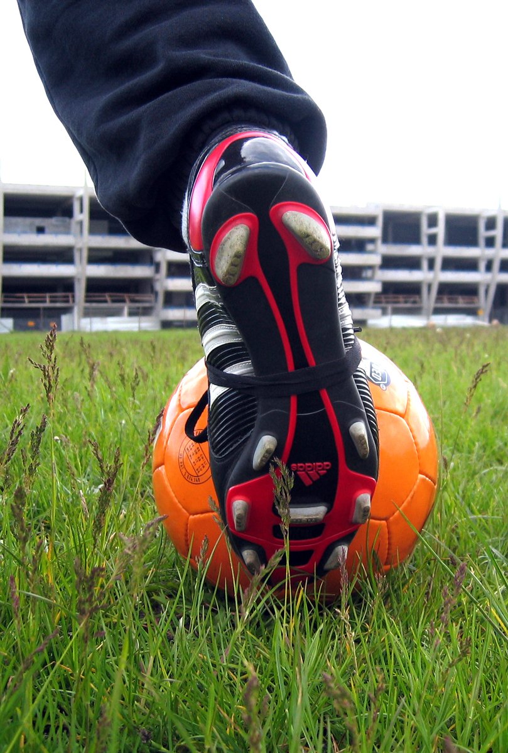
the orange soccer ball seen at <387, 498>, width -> 214 mm
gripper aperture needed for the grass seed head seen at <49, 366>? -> 16 mm
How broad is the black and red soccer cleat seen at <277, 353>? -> 98 mm
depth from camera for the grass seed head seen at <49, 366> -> 618 mm
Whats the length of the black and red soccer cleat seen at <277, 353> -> 289 mm
